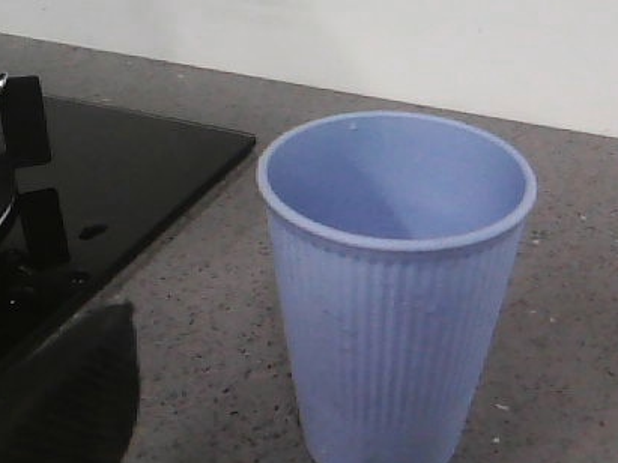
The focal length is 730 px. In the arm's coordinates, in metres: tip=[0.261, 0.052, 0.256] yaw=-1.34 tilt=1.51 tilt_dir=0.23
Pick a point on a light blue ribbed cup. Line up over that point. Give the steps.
Light blue ribbed cup: pixel (399, 209)
Going straight down, the gripper lands: below the picture
Offset right in the picture ≈ 0.002 m
Offset up in the picture ≈ 0.135 m
Picture right, in the arm's axes = (cos(yaw), sin(yaw)) = (cos(-1.34), sin(-1.34)) = (0.229, -0.973)
Picture up, in the arm's axes = (-sin(yaw), cos(yaw)) = (0.973, 0.229)
Move = offset right × picture right + offset up × picture up = 0.002 × (0.229, -0.973) + 0.135 × (0.973, 0.229) = (0.132, 0.029) m
Goal = tip + move = (0.261, 0.052) + (0.132, 0.029) = (0.393, 0.081) m
Distance to move = √(0.132² + 0.029²) = 0.135 m
Lined up already (within 0.02 m)? 0.135 ≥ 0.02, so no
